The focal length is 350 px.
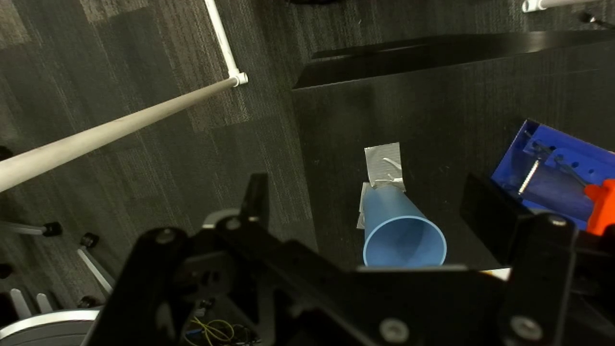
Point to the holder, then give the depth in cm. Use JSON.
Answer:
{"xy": [583, 165], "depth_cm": 44.9}

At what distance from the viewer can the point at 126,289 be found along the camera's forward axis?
0.277 feet

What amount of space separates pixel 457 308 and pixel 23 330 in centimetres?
177.1

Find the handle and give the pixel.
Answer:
[603, 208]

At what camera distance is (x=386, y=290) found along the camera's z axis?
8.4 cm

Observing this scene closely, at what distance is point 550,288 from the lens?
7.8cm

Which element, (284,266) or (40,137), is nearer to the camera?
(284,266)

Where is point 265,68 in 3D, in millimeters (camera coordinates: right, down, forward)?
(-194, -474, 1587)

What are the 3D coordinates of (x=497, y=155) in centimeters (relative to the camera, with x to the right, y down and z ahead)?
(26.7, -2.6, 49.9)

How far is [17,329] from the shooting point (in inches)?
52.75

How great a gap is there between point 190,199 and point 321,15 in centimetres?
108.9

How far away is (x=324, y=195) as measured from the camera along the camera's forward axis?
541 mm

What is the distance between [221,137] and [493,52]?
137.9 cm

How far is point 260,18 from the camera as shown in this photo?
151.9cm

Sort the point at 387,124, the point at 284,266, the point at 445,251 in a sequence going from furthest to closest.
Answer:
the point at 387,124 → the point at 445,251 → the point at 284,266

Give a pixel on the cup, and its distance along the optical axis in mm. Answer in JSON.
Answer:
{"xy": [389, 207], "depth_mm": 441}

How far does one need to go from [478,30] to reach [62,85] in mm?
1895

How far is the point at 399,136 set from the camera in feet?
1.65

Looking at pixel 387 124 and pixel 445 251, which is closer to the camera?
pixel 445 251

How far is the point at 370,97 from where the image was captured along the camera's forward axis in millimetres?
484
